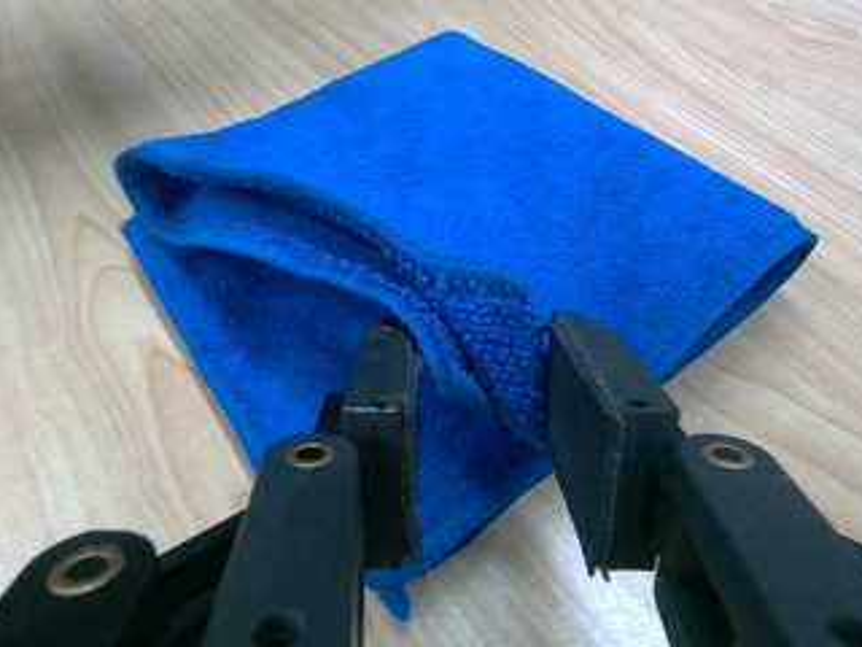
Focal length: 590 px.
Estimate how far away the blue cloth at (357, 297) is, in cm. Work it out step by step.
Physical size: about 14.4 cm
Edge pixels: (221, 407), (595, 106)
Size in pixels = sqrt((595 - 221)^2 + (407 - 106)^2) = 480 px
Depth = focal length * physical size / size in pixels = 590 * 14.4 / 480 = 17.7 cm
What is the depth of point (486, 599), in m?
0.13
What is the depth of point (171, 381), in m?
0.17
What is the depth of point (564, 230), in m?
0.16
